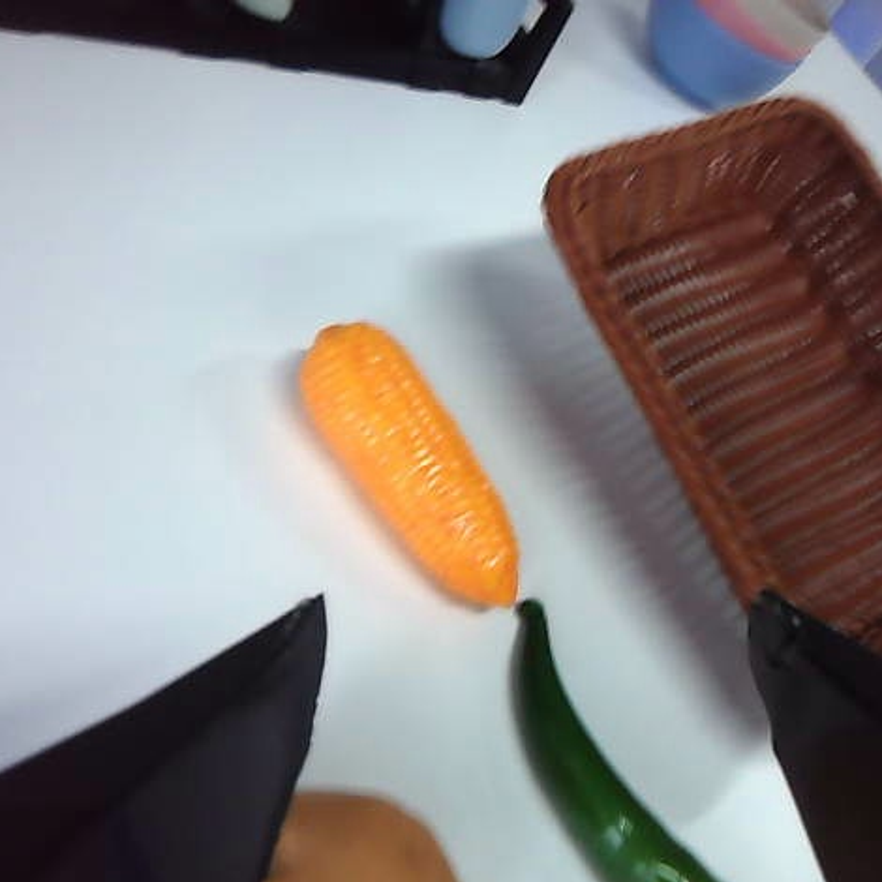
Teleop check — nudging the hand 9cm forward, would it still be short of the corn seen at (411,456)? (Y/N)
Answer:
Y
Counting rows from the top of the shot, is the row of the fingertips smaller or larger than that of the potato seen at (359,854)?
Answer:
smaller
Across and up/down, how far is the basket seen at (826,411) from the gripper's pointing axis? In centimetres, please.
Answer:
15.7cm to the right; 7.2cm down
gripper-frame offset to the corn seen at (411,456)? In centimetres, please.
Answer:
5.0cm to the left; 4.7cm down; 19.8cm forward
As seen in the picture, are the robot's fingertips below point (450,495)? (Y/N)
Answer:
Y
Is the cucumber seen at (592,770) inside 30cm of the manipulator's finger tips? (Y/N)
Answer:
Y
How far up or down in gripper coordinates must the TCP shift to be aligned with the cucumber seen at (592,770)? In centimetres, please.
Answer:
15.0cm down
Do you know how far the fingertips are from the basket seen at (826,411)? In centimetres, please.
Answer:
37.4cm
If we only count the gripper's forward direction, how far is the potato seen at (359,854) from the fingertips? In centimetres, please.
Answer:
6.2cm
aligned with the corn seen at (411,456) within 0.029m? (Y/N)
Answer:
N
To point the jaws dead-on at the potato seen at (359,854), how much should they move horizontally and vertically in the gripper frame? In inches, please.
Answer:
1.9in to the left; 4.3in down
